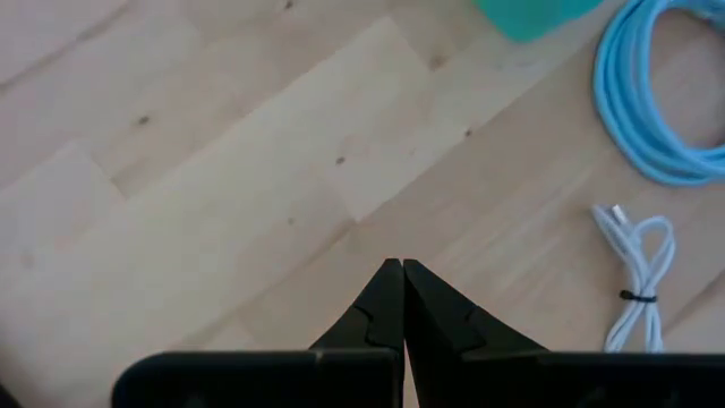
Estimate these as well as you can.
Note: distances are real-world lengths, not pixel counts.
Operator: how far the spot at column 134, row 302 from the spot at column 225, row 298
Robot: 2.1 in
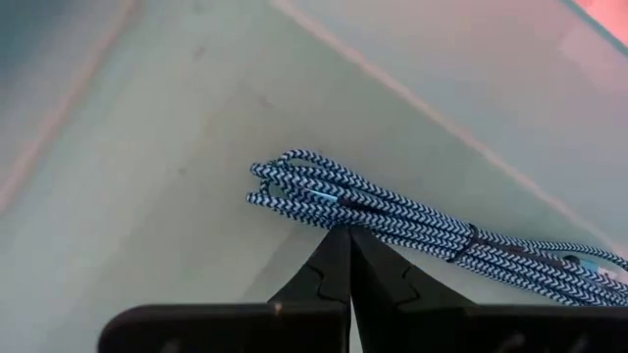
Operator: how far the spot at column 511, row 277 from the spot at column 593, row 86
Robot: 3.6 in
